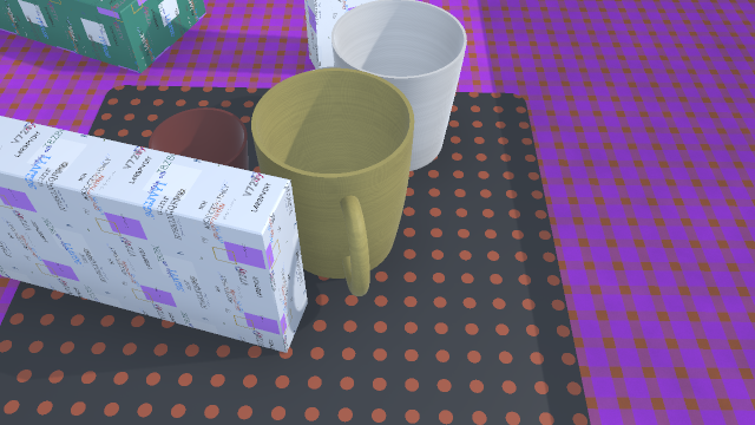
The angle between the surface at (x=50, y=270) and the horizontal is 90 degrees.
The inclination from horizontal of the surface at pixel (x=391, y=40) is 85 degrees.
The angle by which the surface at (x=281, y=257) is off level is 90 degrees.
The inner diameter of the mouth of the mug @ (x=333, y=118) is 84 mm.
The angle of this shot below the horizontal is 50 degrees.
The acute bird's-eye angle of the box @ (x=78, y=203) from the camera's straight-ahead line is 75 degrees.
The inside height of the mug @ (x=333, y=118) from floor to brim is 98 mm.
